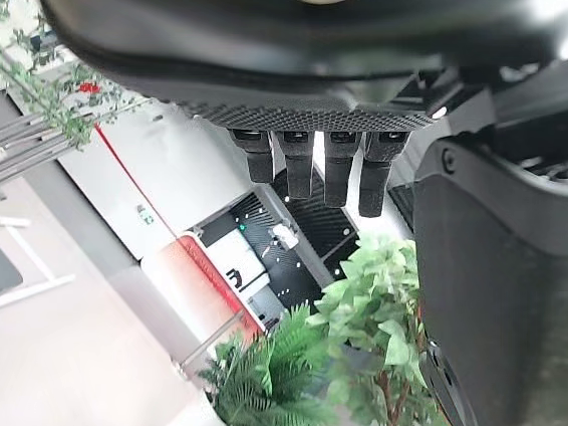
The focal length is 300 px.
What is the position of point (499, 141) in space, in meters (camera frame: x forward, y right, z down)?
(0.059, 0.044, -0.015)

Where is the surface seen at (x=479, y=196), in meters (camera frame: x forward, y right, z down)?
(0.064, 0.043, -0.004)

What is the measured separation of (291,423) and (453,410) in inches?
51.34

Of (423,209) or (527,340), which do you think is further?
(423,209)

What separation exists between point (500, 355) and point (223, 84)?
8.9 cm

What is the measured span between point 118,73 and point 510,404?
4.62 inches

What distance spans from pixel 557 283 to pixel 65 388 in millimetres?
1789

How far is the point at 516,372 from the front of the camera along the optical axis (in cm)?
6.7

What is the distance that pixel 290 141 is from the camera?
0.143 m

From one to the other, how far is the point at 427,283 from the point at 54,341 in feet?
6.183

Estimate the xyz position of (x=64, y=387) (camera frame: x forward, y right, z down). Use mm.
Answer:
(1362, -926, 741)

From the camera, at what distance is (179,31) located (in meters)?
0.056

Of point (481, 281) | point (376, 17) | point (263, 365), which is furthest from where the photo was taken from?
point (263, 365)

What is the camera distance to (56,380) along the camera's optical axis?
53.24 inches

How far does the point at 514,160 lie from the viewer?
0.058 m

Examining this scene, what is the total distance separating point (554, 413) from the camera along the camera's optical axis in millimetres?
67

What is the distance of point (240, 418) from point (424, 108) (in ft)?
4.852

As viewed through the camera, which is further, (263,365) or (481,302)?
(263,365)

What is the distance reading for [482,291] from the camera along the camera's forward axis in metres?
0.070

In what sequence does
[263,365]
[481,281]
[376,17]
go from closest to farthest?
[376,17] → [481,281] → [263,365]

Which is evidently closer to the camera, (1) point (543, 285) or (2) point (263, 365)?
(1) point (543, 285)

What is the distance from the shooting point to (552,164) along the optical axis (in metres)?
0.058

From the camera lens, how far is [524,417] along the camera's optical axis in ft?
0.232
